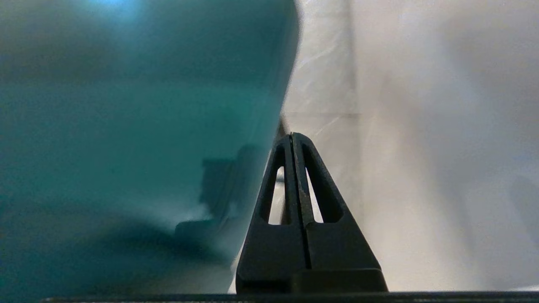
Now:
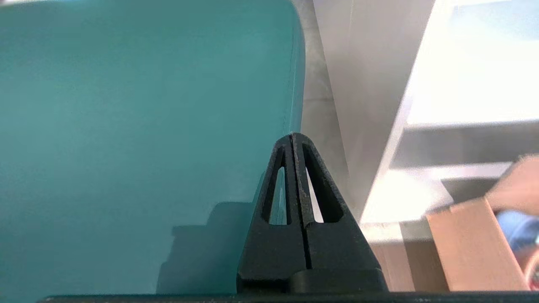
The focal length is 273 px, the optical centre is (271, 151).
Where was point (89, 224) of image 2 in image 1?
out of view
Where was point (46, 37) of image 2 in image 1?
out of view
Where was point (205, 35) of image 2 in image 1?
out of view
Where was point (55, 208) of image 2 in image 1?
out of view
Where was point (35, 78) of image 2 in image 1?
out of view
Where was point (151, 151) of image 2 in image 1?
out of view
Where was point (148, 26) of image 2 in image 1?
out of view
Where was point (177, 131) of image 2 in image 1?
out of view
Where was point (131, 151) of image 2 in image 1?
out of view
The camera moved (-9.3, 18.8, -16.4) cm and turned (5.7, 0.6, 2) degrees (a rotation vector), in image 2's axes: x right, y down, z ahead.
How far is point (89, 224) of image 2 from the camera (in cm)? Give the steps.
In image 1: out of view, so can't triangulate
Depth ~ 18.8 cm
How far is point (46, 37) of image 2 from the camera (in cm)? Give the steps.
In image 1: out of view, so can't triangulate
Depth ~ 28.2 cm
